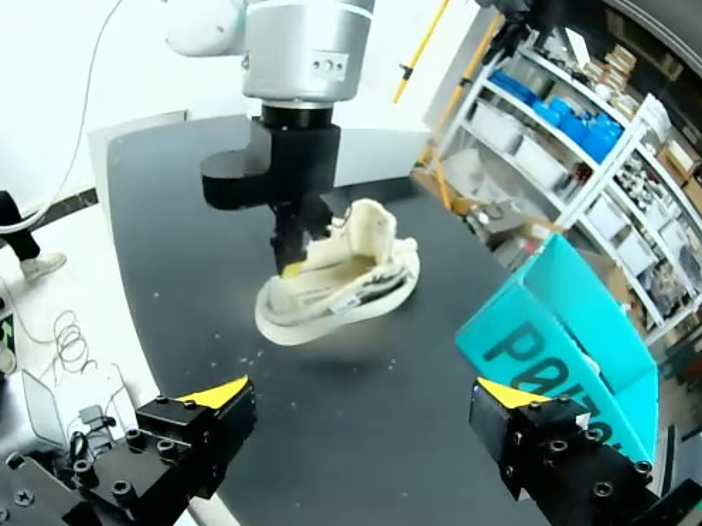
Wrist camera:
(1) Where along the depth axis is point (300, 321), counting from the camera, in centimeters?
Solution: about 33.1 centimeters
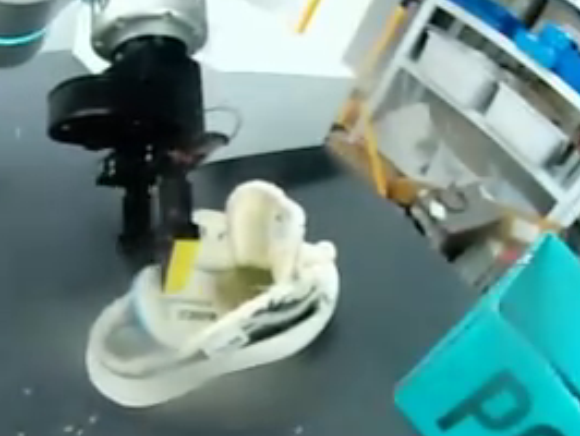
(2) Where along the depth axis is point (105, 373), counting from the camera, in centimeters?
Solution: about 30.1 centimeters
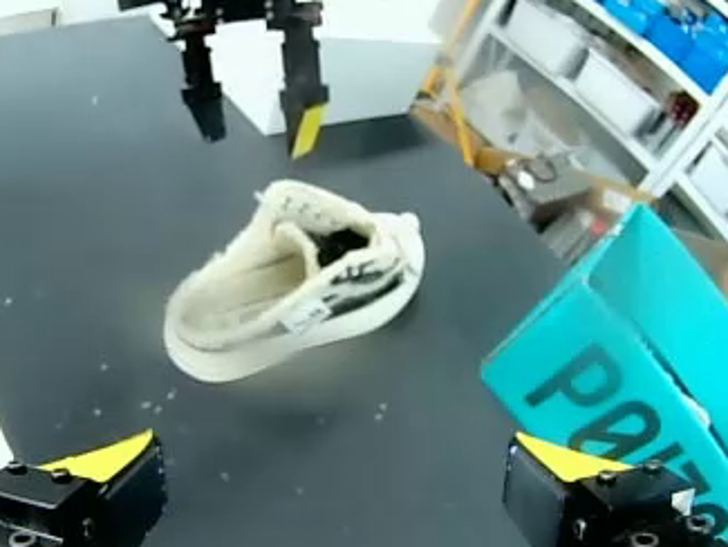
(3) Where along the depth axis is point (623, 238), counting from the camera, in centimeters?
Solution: about 56.0 centimeters
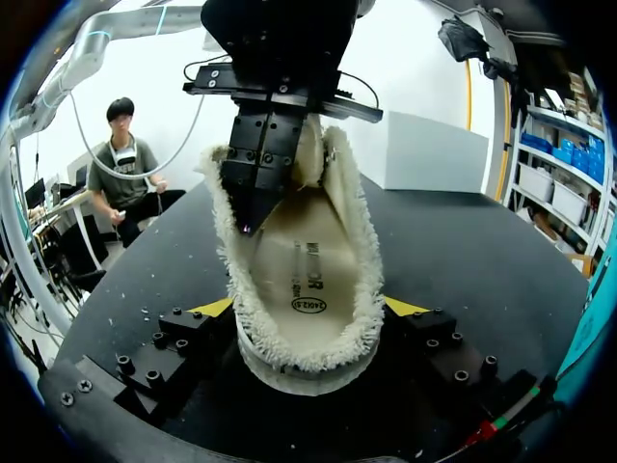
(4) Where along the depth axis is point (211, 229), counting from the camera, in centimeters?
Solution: about 22.1 centimeters
